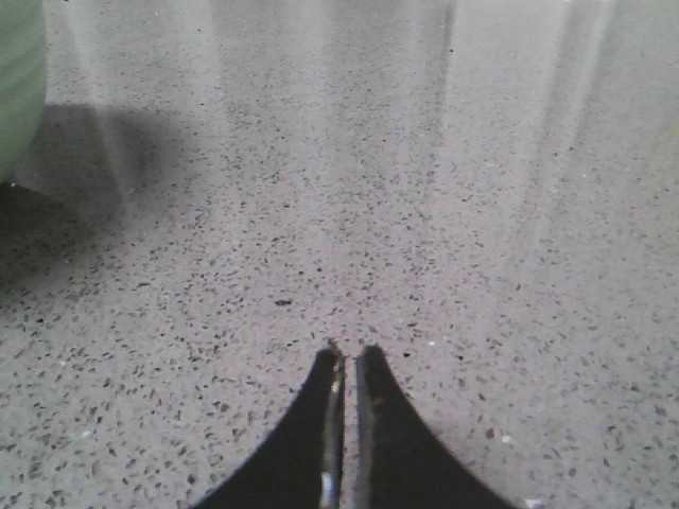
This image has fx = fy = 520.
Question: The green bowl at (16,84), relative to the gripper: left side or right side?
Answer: I'd say left.

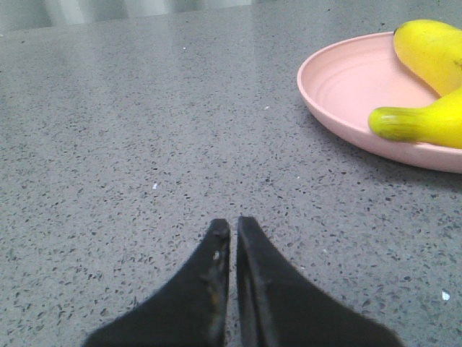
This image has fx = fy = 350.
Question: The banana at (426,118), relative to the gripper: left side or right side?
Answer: I'd say right.

